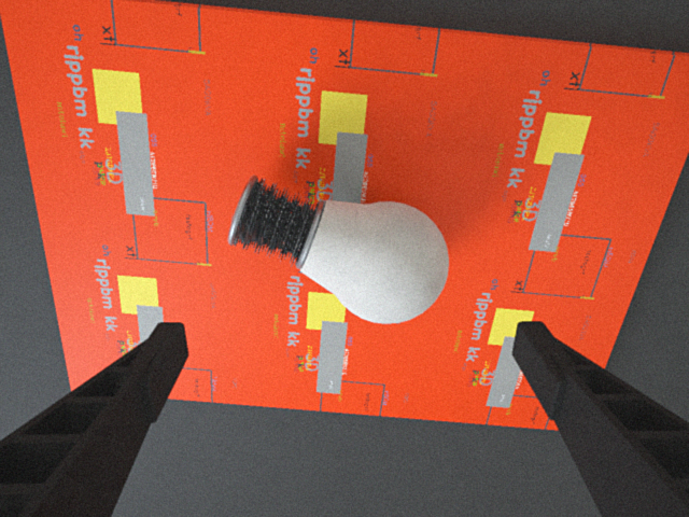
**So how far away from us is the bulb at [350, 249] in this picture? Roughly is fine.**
14 cm

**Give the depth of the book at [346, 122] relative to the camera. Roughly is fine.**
16 cm

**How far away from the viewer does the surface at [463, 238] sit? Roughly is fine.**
18 cm

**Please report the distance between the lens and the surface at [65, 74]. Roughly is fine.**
16 cm

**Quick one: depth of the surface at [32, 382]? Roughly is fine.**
23 cm

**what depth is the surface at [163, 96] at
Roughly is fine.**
16 cm

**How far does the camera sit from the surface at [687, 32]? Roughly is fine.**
16 cm

